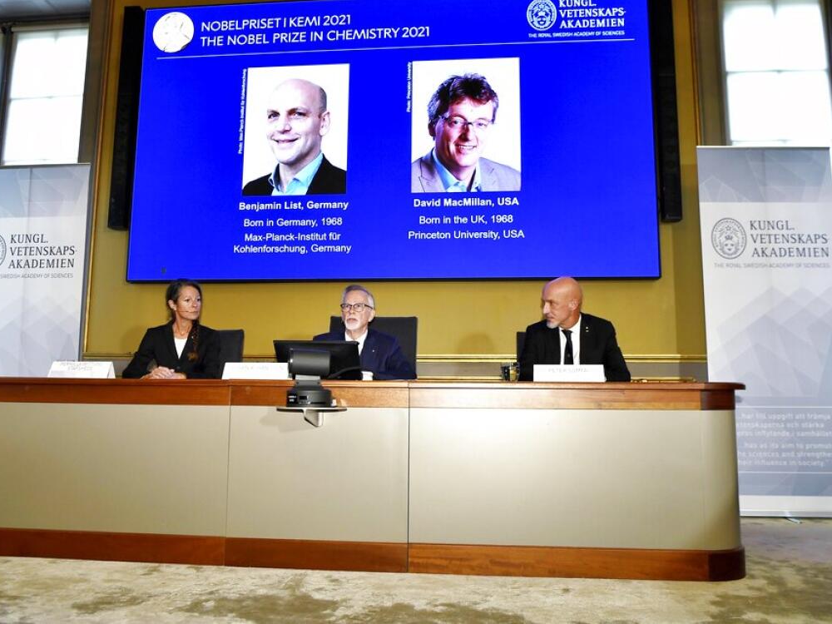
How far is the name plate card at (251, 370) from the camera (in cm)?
301.2
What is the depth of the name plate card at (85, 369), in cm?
310.4
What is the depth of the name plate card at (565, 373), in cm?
287.5
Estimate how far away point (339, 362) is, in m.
2.928
